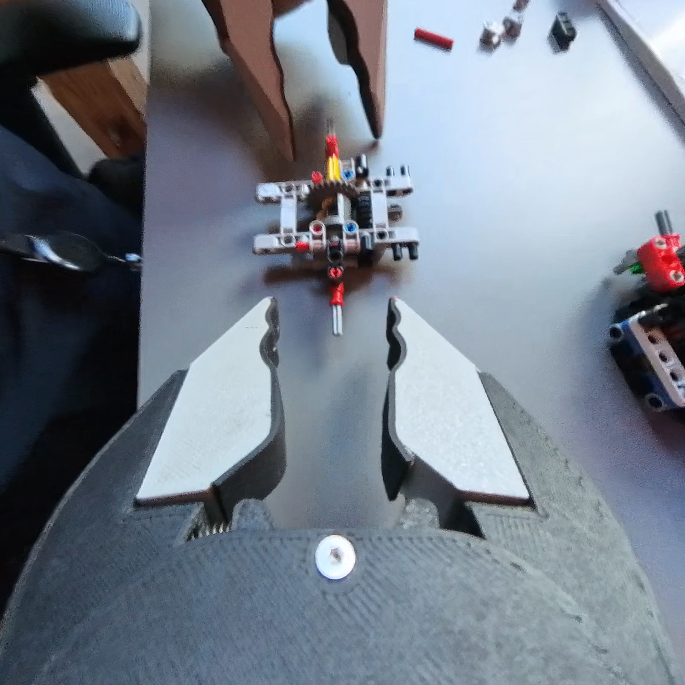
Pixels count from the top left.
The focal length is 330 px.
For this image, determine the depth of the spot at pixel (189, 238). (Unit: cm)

Approximately 19.3 cm.

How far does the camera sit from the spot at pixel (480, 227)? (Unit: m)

Approximately 0.183 m.

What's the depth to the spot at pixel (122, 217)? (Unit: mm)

Approximately 257 mm.

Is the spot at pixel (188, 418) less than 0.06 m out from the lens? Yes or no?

No.

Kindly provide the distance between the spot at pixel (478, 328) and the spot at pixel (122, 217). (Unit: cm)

Approximately 27.9 cm.

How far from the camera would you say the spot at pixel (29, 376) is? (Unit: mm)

Approximately 186 mm.

